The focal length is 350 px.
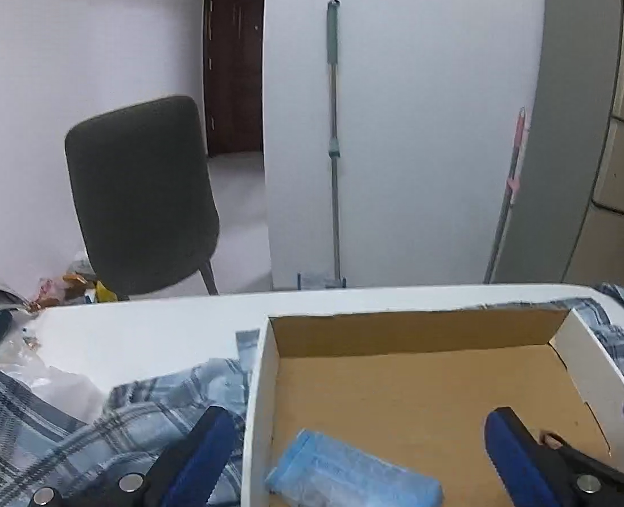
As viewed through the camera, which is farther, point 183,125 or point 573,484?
point 183,125

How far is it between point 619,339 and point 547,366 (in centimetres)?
11.0

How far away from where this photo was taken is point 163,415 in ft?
0.574

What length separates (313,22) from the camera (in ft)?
3.257

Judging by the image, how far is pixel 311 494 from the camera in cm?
13.5

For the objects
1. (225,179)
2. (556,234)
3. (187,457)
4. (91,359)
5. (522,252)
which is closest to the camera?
(187,457)

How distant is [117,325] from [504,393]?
340 mm

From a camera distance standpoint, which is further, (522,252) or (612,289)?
(522,252)

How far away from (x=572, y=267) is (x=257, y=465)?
3.322 feet

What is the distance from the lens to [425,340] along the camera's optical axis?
237mm

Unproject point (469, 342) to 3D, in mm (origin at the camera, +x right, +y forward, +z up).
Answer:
(118, 238, -65)

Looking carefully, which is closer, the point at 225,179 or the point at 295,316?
the point at 295,316

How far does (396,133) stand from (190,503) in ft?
4.059

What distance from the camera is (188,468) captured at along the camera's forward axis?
0.072 m

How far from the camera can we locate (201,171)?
0.909 metres

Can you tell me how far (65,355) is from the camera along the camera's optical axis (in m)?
0.261

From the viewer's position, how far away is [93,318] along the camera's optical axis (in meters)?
0.306

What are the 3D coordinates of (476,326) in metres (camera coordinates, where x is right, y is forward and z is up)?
(0.120, 0.232, -0.051)

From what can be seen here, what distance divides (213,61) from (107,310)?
386.7 centimetres

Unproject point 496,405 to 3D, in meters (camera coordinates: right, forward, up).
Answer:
(0.125, 0.197, -0.101)

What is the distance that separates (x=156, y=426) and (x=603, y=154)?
1038 mm

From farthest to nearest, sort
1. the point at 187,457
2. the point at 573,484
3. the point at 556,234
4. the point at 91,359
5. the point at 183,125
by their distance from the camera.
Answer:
the point at 556,234 > the point at 183,125 > the point at 91,359 > the point at 187,457 > the point at 573,484

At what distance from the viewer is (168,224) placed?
35.20 inches
